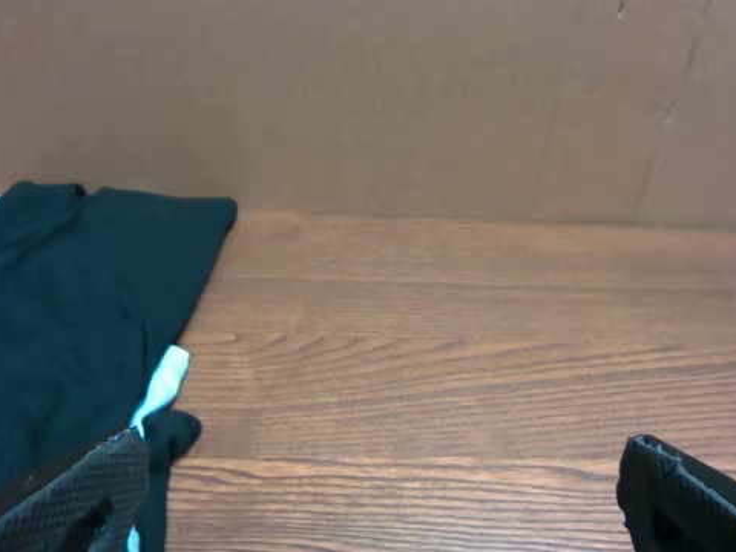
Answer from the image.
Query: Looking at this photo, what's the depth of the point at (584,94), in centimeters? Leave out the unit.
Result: 54.9
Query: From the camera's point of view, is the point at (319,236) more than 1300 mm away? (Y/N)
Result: N.
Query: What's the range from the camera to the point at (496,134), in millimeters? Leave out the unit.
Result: 572
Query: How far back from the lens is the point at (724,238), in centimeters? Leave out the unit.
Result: 61.9
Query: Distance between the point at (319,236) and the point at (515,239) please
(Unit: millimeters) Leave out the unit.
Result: 230
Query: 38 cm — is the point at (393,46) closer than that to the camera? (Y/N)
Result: N.
